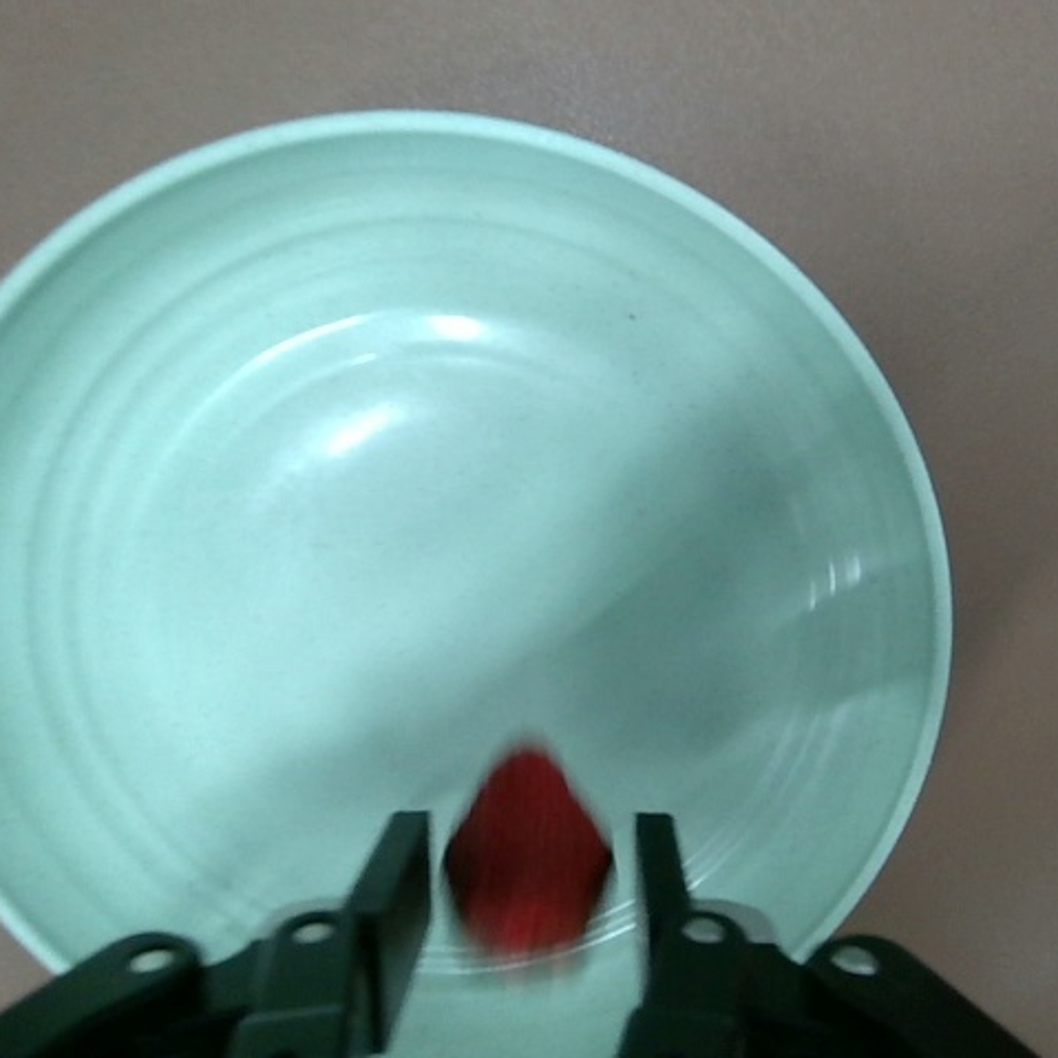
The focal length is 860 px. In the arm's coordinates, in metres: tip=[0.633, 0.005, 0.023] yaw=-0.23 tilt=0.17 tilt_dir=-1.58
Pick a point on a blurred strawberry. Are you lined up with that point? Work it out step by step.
Blurred strawberry: pixel (529, 858)
Where the gripper would land: (529, 861)
Error right in the picture ≈ 0.001 m
Error up in the picture ≈ 0.009 m
Picture right, in the arm's axes = (cos(yaw), sin(yaw)) = (cos(-0.23), sin(-0.23)) = (0.974, -0.228)
Picture up, in the arm's axes = (-sin(yaw), cos(yaw)) = (0.228, 0.974)
Move = error right × picture right + error up × picture up = 0.001 × (0.974, -0.228) + 0.009 × (0.228, 0.974) = (0.003, 0.009) m
Goal = tip + move = (0.633, 0.005) + (0.003, 0.009) = (0.636, 0.014) m
Length of the move = √(0.003² + 0.009²) = 0.009 m
Lined up (within 0.02 m)? 0.009 < 0.02, so yes
